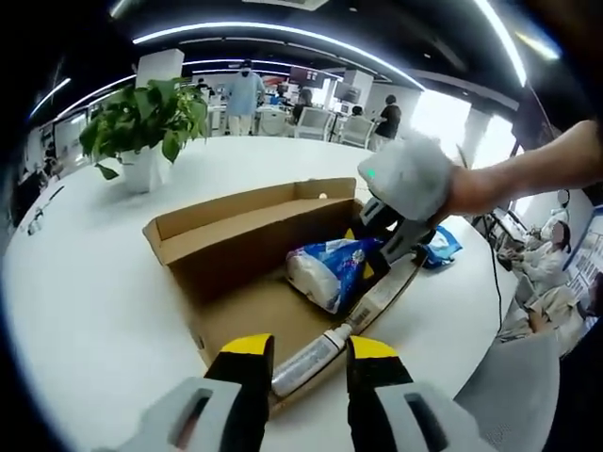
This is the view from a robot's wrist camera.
The z-distance from the camera to the spot at (476, 252) is 49.4 centimeters.
The camera is separated from the spot at (340, 324) by 22.6 centimeters.
The spot at (307, 311) appears at a camera distance of 24.6 centimeters.
The Euclidean distance from the spot at (323, 329) to the spot at (340, 324) measures 2.2 centimeters.
